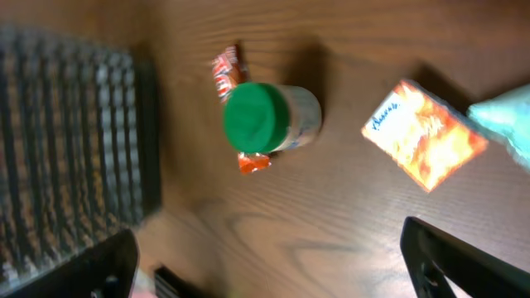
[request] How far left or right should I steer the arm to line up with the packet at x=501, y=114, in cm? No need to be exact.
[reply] Right 15 cm
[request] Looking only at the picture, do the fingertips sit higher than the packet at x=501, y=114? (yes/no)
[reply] No
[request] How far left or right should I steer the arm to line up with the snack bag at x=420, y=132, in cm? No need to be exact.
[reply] Right 12 cm
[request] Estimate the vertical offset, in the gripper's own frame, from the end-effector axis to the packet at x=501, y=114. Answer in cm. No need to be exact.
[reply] Up 2 cm
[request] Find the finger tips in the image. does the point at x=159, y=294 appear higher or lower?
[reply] Lower
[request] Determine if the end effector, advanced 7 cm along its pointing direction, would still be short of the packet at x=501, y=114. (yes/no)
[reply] Yes
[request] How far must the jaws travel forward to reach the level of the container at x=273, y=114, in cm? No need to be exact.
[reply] 15 cm
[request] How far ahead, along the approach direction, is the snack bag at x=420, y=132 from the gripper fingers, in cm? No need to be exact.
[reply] 11 cm
